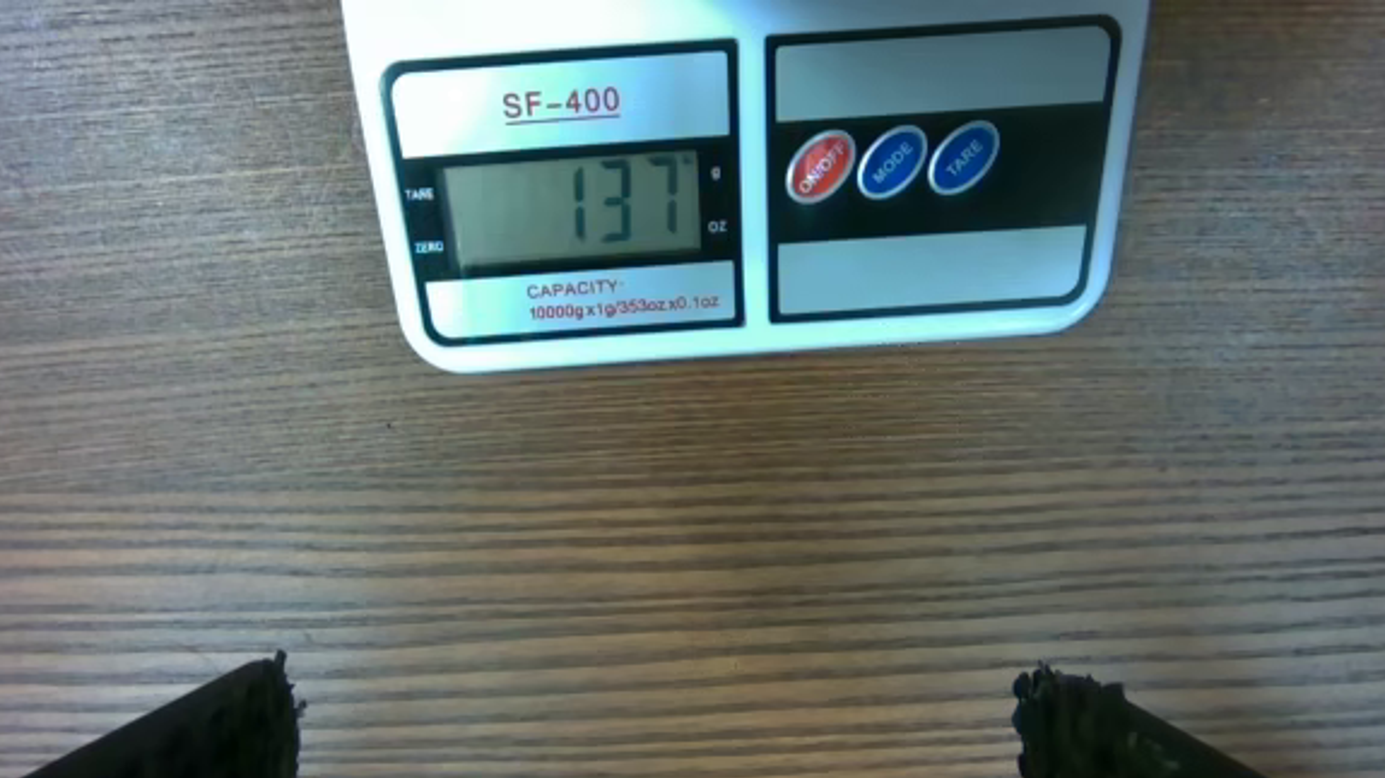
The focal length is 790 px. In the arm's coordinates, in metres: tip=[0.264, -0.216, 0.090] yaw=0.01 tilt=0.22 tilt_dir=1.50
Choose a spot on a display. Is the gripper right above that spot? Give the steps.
Display: at (608, 205)
Going straight down, the gripper lands at: (666, 475)
Error right in the picture ≈ -0.012 m
Error up in the picture ≈ 0.062 m
Picture right, in the arm's axes = (cos(yaw), sin(yaw)) = (cos(0.01), sin(0.01)) = (1.000, 0.010)
Picture up, in the arm's axes = (-sin(yaw), cos(yaw)) = (-0.010, 1.000)
Move = error right · picture right + error up · picture up = -0.012 · (1.000, 0.010) + 0.062 · (-0.010, 1.000) = (-0.013, 0.062) m
Goal = tip + move = (0.264, -0.216) + (-0.013, 0.062) = (0.251, -0.154) m
Distance to move = √((-0.013)² + 0.062²) = 0.063 m
Lined up (within 0.02 m)? 0.063 ≥ 0.02, so no
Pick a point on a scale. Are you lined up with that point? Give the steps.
Scale: at (699, 179)
Going straight down, the gripper lands at: (666, 475)
Error right in the picture ≈ 0.007 m
Error up in the picture ≈ 0.068 m
Picture right, in the arm's axes = (cos(yaw), sin(yaw)) = (cos(0.01), sin(0.01)) = (1.000, 0.010)
Picture up, in the arm's axes = (-sin(yaw), cos(yaw)) = (-0.010, 1.000)
Move = error right · picture right + error up · picture up = 0.007 · (1.000, 0.010) + 0.068 · (-0.010, 1.000) = (0.006, 0.068) m
Goal = tip + move = (0.264, -0.216) + (0.006, 0.068) = (0.270, -0.148) m
Distance to move = √(0.006² + 0.068²) = 0.068 m
Lined up (within 0.02 m)? 0.068 ≥ 0.02, so no
